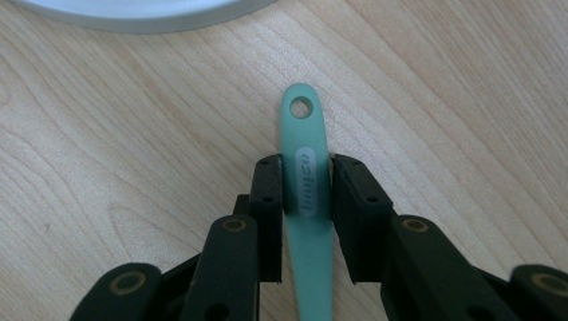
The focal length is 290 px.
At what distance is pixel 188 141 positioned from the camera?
0.354ft

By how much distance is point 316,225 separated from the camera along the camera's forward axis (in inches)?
3.53

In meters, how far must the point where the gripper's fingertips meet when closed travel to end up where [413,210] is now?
0.043

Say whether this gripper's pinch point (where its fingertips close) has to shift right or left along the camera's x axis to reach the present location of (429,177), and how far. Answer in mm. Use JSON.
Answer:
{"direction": "right", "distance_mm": 47}

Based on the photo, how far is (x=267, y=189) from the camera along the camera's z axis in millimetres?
74

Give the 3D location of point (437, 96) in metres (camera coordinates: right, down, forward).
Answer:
(0.058, -0.024, 0.109)

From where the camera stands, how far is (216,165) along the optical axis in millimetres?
109

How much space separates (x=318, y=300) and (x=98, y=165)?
9.2 cm

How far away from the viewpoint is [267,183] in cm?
7.6

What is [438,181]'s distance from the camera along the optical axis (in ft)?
0.366

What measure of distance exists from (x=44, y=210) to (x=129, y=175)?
35 mm

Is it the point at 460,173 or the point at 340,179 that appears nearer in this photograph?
the point at 340,179

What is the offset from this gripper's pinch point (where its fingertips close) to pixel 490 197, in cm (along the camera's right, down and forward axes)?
(7.2, 0.8, 0.0)

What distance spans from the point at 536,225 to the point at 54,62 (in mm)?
192

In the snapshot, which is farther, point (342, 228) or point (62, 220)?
point (62, 220)

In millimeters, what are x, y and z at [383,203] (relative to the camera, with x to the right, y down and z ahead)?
(24, 10, 69)

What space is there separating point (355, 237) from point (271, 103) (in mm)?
58

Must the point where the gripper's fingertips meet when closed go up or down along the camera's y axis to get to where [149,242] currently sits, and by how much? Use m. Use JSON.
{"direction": "down", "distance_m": 0.025}

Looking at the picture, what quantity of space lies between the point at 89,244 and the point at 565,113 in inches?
7.43

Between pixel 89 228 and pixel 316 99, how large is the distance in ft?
0.320

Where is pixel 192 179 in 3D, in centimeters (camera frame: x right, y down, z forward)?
(-3.4, 0.7, 10.9)

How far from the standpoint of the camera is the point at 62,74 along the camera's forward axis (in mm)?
104

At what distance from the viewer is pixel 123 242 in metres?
0.111

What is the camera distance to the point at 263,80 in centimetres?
10.7
